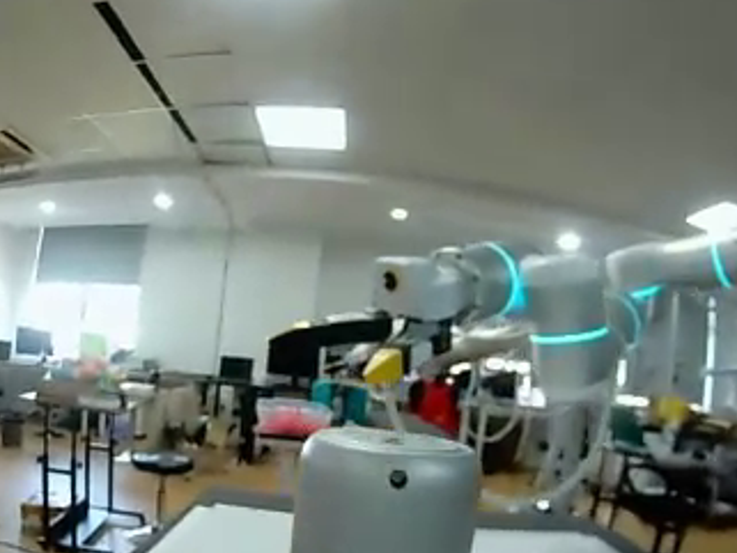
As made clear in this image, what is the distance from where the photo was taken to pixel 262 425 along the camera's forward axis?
58.26 inches

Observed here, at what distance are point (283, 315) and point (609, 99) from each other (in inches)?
139.00

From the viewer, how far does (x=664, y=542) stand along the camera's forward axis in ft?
7.08

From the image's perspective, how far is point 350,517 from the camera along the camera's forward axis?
0.318 ft

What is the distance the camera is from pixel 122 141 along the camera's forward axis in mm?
3474

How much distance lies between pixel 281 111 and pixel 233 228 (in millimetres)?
2104

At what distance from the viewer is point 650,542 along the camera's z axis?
7.778ft

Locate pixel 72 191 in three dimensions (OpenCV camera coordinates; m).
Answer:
(-2.787, -0.967, 4.046)

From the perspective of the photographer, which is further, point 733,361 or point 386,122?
point 733,361

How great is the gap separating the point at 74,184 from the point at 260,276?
208.2 centimetres

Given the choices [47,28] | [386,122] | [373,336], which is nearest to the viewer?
[373,336]

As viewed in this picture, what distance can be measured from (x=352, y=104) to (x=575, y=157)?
1.63 m

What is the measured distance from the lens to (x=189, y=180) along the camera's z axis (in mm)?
4045

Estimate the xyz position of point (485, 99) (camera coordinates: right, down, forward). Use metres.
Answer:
(0.728, -1.123, 2.838)

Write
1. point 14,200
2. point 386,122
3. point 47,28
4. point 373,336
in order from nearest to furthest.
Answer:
point 373,336 → point 47,28 → point 386,122 → point 14,200

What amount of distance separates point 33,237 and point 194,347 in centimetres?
259.5

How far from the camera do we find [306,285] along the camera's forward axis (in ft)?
16.00

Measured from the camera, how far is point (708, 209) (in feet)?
11.62

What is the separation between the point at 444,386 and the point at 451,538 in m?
4.15

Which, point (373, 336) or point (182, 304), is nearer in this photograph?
point (373, 336)

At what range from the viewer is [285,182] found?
4176 millimetres

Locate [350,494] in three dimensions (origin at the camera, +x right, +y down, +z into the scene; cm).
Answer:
(-0.4, 4.7, 9.8)
